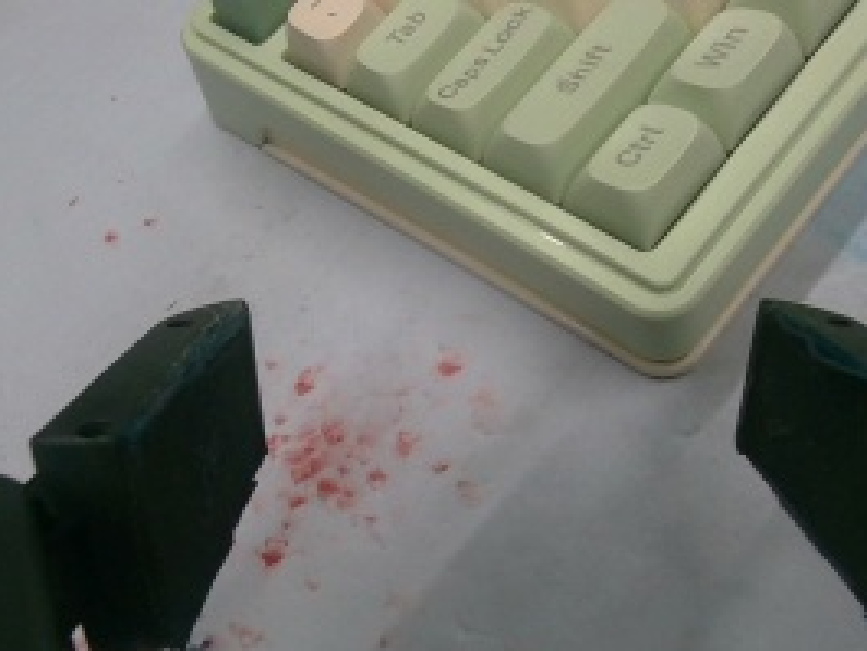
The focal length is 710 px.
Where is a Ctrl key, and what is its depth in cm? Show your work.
Location: (649, 171)
Opposite edges: (601, 227), (693, 116)
Size in pixels = √((693 - 601)² + (227 - 116)²) = 144 px
True size ≈ 2.3 cm
Distance from the camera = focal length × true size / size in pixels = 710 × 2.3 / 144 = 11.3 cm
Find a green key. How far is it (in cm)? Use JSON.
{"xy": [597, 80], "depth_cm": 12.3}
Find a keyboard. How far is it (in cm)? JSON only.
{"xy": [606, 145], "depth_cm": 11.8}
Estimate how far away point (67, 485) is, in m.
0.072
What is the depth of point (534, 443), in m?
0.131
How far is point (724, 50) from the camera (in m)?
0.118
